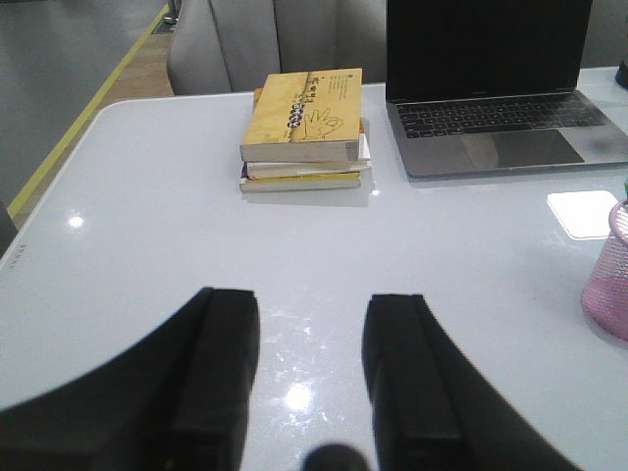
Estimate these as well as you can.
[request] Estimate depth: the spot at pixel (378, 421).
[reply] 8.8 centimeters.
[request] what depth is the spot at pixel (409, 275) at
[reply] 48.7 centimeters.
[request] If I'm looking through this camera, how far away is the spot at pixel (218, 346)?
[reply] 9.2 centimeters.
